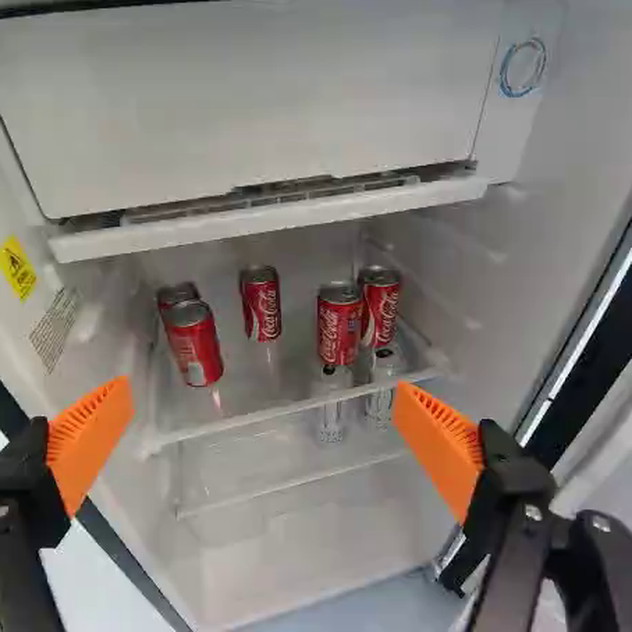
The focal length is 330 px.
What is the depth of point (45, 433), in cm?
12.7
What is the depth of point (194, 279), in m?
0.57
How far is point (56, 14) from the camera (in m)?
0.17
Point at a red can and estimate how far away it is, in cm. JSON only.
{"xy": [258, 280], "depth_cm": 45.4}
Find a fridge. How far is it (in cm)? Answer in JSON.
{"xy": [68, 141], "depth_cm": 19.9}
